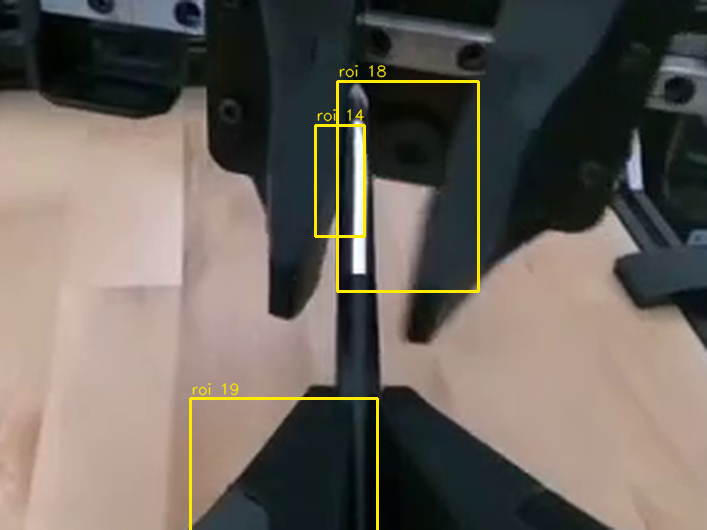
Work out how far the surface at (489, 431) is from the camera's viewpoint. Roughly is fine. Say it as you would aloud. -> Two hundred sixty-nine millimetres
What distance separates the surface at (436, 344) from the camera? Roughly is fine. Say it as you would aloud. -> Two hundred ninety-nine millimetres
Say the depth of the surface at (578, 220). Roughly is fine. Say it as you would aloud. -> One hundred sixty-five millimetres
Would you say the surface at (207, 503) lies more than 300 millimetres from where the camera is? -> No
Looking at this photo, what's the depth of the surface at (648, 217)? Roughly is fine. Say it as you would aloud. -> Three hundred seventy-three millimetres
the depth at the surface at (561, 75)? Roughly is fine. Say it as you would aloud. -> One hundred thirty-five millimetres
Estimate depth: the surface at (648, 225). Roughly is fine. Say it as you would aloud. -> Three hundred sixty-eight millimetres
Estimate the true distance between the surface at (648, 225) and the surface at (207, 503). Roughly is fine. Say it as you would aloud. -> Two hundred thirty-five millimetres
